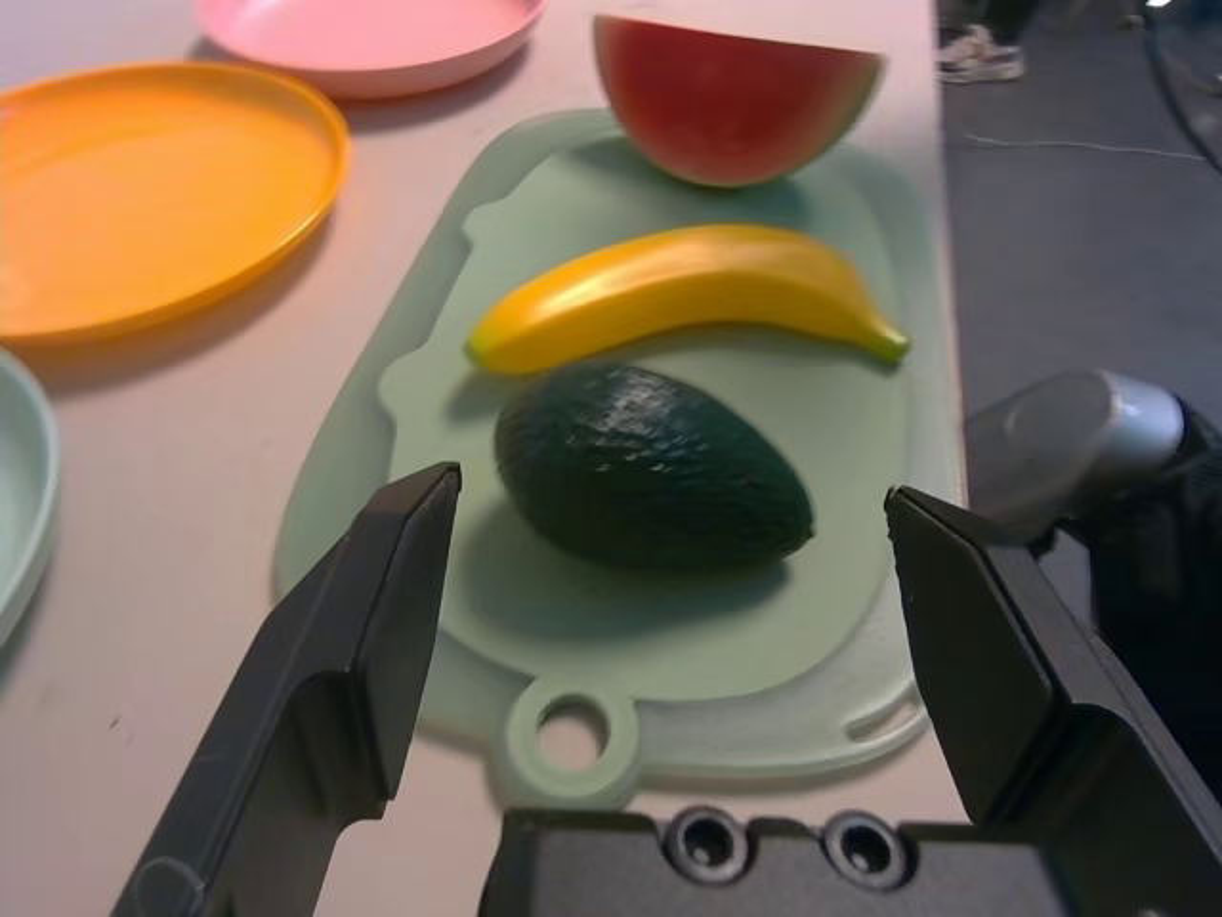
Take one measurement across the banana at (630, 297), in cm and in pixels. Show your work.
Actual size ≈ 13.8 cm
Endpoints: (500, 301), (868, 292)
Size in the image = √((868 - 500)² + (301 - 292)²) = 368 px
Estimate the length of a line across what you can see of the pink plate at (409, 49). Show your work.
Actual size ≈ 15.9 cm
Endpoints: (228, 49), (514, 49)
Size in the image = 514 - 228 = 286 px
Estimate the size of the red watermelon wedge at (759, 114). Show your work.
Actual size ≈ 10.8 cm
Endpoints: (605, 92), (849, 127)
Size in the image = √((849 - 605)² + (127 - 92)²) = 246 px
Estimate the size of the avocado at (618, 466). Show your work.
Actual size ≈ 8.1 cm
Endpoints: (499, 466), (789, 466)
Size in the image = 789 - 499 = 290 px
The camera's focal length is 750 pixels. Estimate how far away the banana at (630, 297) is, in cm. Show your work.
Distance = focal length · actual size / size in the image = 750 · 13.8 / 368 = 28.1 cm
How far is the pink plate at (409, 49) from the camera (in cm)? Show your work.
Distance = focal length · actual size / size in the image = 750 · 15.9 / 286 = 41.7 cm
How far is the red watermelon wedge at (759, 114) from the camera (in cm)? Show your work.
Distance = focal length · actual size / size in the image = 750 · 10.8 / 246 = 32.9 cm
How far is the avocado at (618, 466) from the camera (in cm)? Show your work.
Distance = focal length · actual size / size in the image = 750 · 8.1 / 290 = 20.9 cm
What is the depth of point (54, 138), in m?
0.364
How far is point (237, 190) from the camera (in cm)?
34.6
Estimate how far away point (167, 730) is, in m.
0.201
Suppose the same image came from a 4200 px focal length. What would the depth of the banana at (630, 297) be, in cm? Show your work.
Distance = focal length · actual size / size in the image = 4200 · 13.8 / 368 = 157.5 cm
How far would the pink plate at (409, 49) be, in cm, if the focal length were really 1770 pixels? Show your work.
Distance = focal length · actual size / size in the image = 1770 · 15.9 / 286 = 98.4 cm
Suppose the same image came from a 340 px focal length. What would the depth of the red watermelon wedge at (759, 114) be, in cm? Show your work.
Distance = focal length · actual size / size in the image = 340 · 10.8 / 246 = 14.9 cm
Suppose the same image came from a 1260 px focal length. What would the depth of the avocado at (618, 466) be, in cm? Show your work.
Distance = focal length · actual size / size in the image = 1260 · 8.1 / 290 = 35.2 cm
